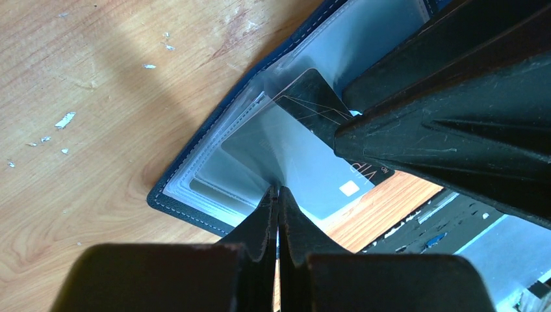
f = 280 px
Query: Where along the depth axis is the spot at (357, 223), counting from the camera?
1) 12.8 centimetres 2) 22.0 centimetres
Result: 2
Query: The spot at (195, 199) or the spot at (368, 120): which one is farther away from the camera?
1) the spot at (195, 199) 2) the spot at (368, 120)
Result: 1
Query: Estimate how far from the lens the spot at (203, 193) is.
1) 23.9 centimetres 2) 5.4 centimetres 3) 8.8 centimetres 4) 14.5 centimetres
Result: 4
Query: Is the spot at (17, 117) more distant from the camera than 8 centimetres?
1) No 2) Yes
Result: 2
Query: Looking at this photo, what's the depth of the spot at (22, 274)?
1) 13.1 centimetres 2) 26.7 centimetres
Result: 1
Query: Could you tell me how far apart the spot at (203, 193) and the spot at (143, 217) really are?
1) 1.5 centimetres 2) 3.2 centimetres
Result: 2
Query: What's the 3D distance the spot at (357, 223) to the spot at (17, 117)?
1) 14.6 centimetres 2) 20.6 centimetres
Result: 2
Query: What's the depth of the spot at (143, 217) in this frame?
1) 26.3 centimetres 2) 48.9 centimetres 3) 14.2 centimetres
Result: 3
